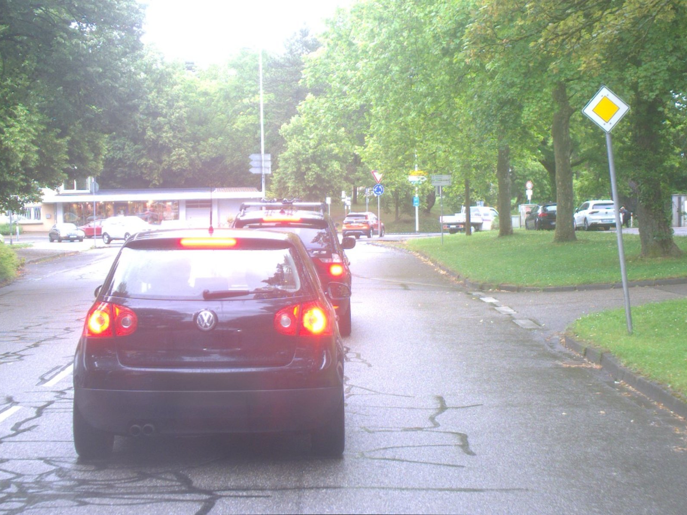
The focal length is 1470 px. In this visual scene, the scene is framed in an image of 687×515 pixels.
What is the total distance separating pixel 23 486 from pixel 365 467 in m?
2.15

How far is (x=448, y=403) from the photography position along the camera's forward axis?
12.6 m

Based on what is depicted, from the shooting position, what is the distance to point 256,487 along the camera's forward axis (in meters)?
8.79

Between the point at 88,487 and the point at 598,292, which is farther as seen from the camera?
the point at 598,292

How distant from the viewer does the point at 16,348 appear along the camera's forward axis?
17.8 meters

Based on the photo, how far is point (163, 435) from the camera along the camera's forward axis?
29.1 feet

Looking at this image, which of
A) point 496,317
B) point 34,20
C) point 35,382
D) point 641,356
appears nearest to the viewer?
point 35,382

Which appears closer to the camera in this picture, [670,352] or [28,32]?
[670,352]

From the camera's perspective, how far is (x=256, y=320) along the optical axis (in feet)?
29.1

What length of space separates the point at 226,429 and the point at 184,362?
0.47 m

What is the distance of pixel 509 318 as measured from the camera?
74.0 feet

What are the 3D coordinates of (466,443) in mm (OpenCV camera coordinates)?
(869, 1307, 10415)

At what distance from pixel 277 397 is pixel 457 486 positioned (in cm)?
122

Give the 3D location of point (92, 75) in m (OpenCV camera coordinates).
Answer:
(-5.99, -4.32, 35.11)

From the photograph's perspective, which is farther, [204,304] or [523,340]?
[523,340]

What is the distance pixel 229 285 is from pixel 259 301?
21cm

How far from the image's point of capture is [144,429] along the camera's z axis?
348 inches

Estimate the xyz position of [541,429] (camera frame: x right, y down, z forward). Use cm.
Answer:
(151, 131, 1127)

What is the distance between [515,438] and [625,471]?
1291 mm

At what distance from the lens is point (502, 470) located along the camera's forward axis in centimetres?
933

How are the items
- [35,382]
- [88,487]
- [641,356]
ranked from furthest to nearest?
[641,356] > [35,382] > [88,487]

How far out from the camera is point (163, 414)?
28.4ft

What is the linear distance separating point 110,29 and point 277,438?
90.7 feet
